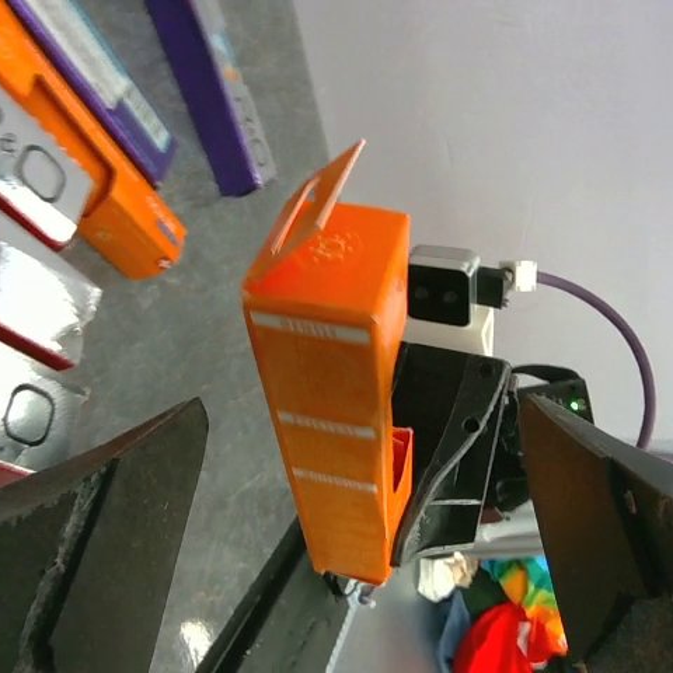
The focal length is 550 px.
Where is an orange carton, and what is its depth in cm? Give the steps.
Position in the image: (325, 279)
Edges: (258, 364), (394, 362)
Apparent size = √((394 − 258)² + (364 − 362)²) = 136 px
True size ≈ 3.5 cm
Distance = focal length × true size ÷ apparent size = 550 × 3.5 ÷ 136 = 14.2 cm
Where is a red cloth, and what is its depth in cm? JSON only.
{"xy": [497, 637], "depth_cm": 94.0}
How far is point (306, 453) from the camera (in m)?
0.171
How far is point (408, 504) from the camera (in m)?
0.240
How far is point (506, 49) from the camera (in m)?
0.749
